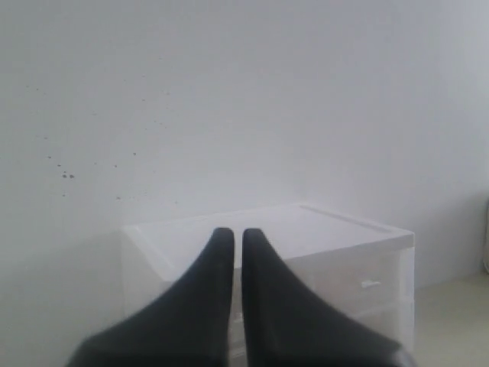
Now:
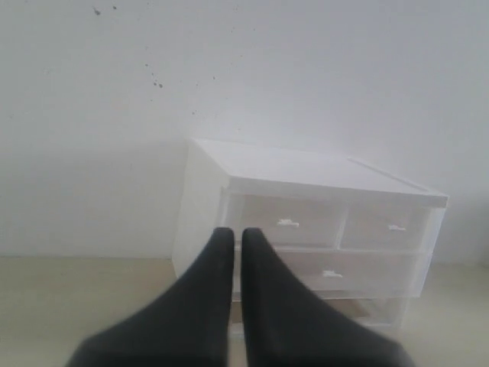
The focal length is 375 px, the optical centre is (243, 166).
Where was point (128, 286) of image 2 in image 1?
out of view
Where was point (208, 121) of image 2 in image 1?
[138, 203]
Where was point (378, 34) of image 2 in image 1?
[300, 74]
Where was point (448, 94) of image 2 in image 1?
[383, 118]
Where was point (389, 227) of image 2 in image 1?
[362, 283]
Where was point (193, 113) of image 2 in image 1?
[118, 198]
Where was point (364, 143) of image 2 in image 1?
[313, 186]
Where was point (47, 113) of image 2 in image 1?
out of view
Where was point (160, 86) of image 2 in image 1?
[72, 176]
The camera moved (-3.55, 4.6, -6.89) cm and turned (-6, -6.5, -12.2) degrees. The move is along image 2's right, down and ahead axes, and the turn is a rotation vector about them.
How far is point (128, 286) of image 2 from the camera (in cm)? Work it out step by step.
In image 1: out of view, so can't triangulate
Estimated depth ~ 60.7 cm
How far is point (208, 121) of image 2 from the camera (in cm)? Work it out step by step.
In image 1: (138, 203)
Lens distortion: small
Corrected for the turn = (138, 203) rotated by (6, 6.5, 12.2) degrees = (181, 145)
Shift in x = 181 - 208 = -27 px
Pixels from centre = 181 - 243 = -62 px
Depth = (focal length * move right - pixels from centre * move ahead) / shift = (375 * (-3.55) - (-62) * (-6.89)) / (-27) = (-1331.25 - 427.18) / (-27) = -1758.43 / (-27) = 65.1 cm
